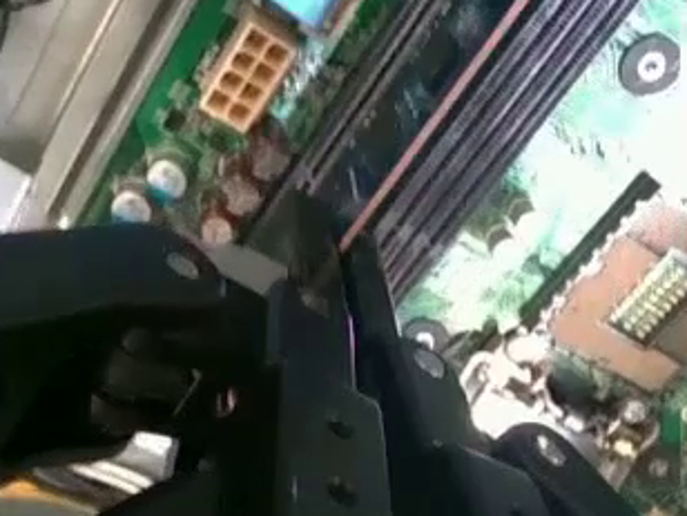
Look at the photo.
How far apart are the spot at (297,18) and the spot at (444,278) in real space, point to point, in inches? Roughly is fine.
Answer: ~3 inches
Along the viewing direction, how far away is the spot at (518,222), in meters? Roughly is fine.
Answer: ~0.19 meters
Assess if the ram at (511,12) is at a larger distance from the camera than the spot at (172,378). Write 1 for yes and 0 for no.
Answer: 1
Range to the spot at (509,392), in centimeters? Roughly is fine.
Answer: ~21 centimeters
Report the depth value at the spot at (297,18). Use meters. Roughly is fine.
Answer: ~0.16 meters
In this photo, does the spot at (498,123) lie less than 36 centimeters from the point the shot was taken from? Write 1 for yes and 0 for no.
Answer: 1
